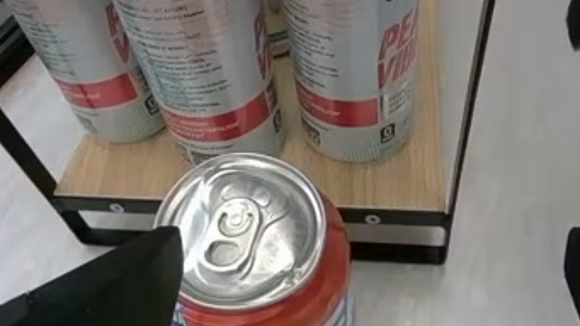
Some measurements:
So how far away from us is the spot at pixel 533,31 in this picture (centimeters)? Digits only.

38.4

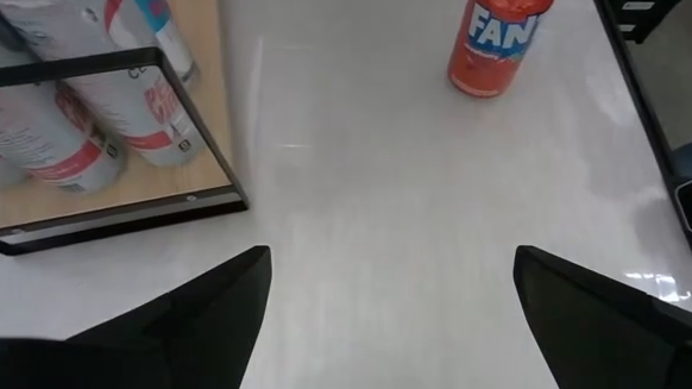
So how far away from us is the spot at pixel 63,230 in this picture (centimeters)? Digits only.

31.2

